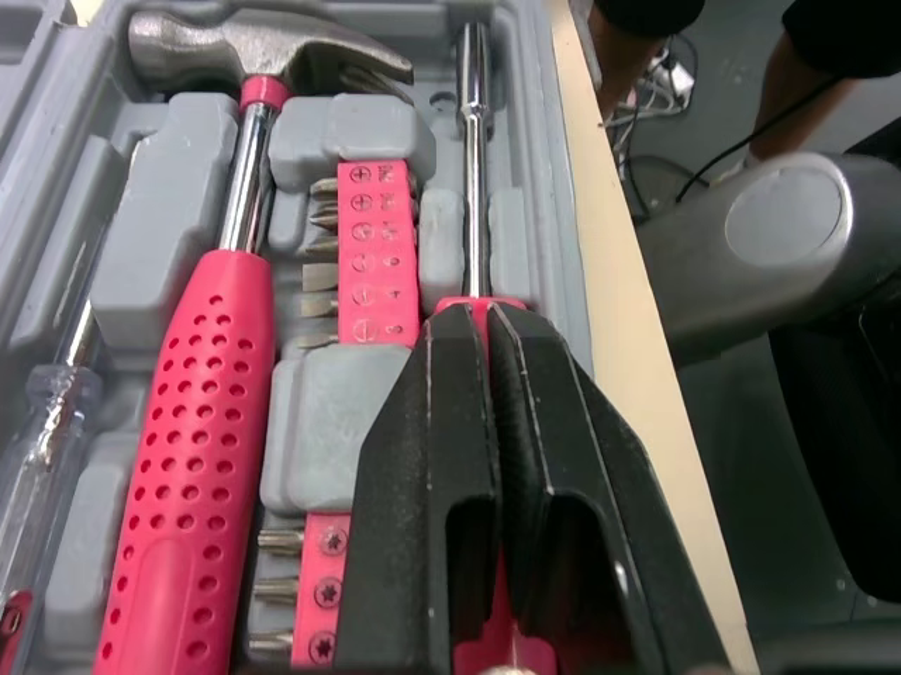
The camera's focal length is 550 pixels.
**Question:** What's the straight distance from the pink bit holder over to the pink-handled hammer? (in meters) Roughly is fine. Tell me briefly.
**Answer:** 0.04 m

